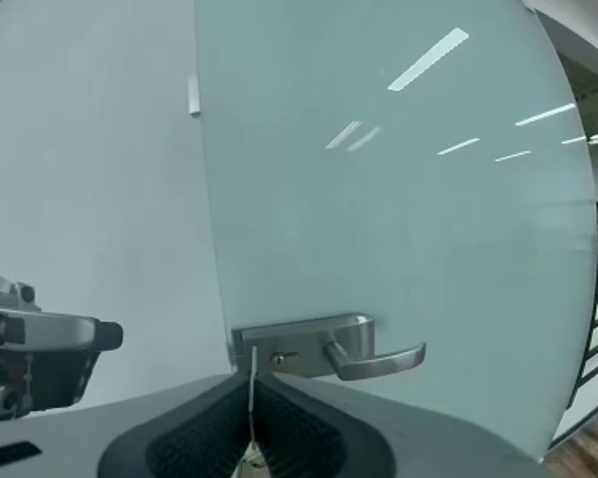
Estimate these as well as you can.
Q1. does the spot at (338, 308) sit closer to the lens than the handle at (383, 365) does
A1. No

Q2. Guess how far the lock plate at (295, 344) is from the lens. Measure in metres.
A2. 0.272 metres

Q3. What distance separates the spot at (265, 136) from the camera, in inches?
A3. 11.0 inches

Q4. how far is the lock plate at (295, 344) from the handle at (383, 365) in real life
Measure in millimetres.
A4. 102 millimetres

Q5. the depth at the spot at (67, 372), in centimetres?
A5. 13.3 centimetres

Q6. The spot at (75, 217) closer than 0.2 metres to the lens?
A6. No

